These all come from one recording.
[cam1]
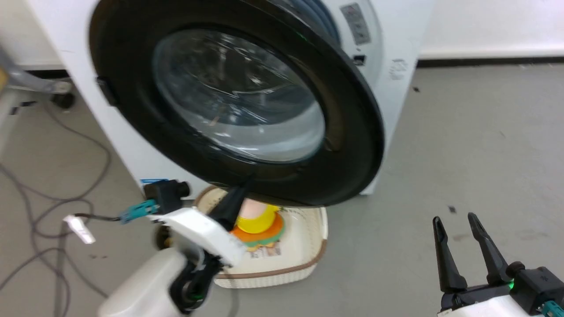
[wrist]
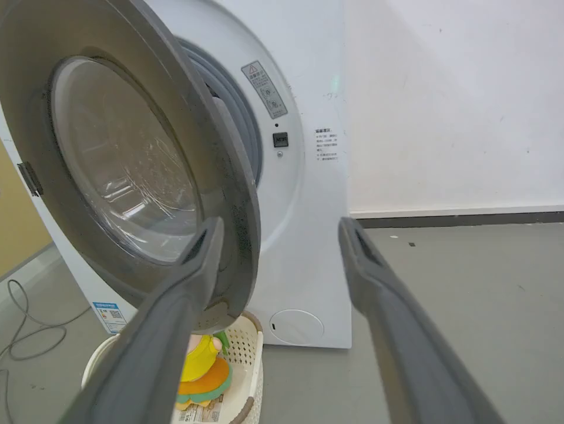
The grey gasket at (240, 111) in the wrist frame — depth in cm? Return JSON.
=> {"answer_cm": 42.2}
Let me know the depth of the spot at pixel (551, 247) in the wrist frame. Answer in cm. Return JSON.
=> {"answer_cm": 84.3}
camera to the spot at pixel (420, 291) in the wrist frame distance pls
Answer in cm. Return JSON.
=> {"answer_cm": 76.9}
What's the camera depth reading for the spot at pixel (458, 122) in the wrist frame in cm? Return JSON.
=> {"answer_cm": 84.1}
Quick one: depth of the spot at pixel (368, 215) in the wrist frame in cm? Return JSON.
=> {"answer_cm": 102.4}
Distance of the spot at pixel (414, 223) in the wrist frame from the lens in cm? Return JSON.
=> {"answer_cm": 101.2}
